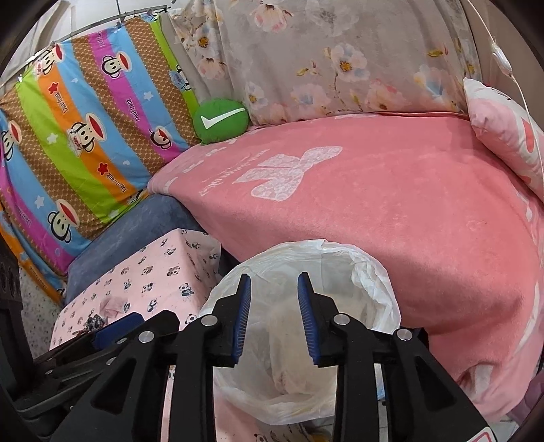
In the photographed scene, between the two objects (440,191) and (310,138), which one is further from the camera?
(310,138)

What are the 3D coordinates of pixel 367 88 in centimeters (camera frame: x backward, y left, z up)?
(-63.6, -37.2, 55.4)

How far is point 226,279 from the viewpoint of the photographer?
31.3cm

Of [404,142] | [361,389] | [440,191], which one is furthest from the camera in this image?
[404,142]

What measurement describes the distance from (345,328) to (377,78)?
2.843ft

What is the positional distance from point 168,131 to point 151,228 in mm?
655

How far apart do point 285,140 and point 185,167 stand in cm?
51.9

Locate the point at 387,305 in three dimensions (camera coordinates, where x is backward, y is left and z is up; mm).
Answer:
(-193, -123, -82)

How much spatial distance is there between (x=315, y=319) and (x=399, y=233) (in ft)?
0.767

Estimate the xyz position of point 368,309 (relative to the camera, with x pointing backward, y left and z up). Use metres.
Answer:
(-0.248, -0.128, -0.109)

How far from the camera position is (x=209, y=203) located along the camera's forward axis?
549mm

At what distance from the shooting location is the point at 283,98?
3.049 feet

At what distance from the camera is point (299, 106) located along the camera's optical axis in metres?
0.911

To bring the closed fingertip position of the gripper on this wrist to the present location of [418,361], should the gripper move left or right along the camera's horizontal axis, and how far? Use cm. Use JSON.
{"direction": "right", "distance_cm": 5.2}

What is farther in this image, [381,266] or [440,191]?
[440,191]

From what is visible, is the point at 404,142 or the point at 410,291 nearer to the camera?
the point at 410,291

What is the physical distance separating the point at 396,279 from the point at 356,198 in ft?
0.505

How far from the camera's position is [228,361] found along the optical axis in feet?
0.215

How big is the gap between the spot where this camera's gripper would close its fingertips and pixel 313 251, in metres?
0.194

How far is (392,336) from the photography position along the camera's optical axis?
2.57 inches

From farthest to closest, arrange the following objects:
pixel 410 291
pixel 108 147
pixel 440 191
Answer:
pixel 108 147
pixel 440 191
pixel 410 291

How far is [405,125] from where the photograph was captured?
515mm

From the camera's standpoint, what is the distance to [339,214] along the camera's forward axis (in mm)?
324

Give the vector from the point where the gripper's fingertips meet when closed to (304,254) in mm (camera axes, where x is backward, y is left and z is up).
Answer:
(-195, -47, -3)

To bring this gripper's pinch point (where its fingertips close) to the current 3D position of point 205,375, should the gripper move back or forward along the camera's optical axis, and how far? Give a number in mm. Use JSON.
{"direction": "back", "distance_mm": 76}

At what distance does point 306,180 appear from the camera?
0.440 metres

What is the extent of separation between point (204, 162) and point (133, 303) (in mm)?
676
